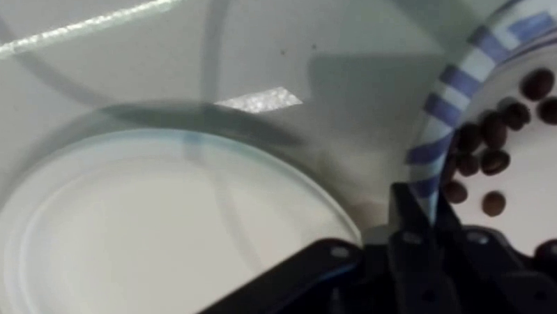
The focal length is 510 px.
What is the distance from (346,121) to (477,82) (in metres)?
0.056

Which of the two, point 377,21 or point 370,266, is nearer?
point 370,266

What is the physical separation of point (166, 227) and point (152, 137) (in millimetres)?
43

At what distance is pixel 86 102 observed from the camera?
181 millimetres

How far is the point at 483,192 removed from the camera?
179mm

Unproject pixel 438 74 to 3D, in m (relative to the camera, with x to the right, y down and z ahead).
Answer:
(0.052, -0.027, 0.164)

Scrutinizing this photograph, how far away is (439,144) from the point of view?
133mm

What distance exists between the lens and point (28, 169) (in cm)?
19.5

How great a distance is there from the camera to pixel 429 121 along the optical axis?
13.2 centimetres

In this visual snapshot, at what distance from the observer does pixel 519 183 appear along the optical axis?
0.176 metres

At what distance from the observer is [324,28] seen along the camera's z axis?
0.161m

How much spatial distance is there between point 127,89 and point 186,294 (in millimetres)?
89

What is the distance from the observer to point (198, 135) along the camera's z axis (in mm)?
172

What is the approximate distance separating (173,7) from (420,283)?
113 mm

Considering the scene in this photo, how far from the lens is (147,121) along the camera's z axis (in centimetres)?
18.2

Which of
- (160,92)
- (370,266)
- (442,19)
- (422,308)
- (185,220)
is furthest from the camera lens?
(185,220)

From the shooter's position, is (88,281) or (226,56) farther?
(88,281)

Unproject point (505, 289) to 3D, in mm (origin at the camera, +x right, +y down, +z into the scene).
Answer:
(44, 26, 95)

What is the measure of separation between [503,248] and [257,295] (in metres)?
0.061

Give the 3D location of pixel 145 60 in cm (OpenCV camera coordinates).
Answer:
(-4.3, -3.1, 17.2)

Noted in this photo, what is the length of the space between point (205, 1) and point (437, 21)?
0.235 ft

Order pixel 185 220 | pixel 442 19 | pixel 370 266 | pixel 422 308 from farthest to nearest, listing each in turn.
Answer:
pixel 185 220 → pixel 442 19 → pixel 370 266 → pixel 422 308
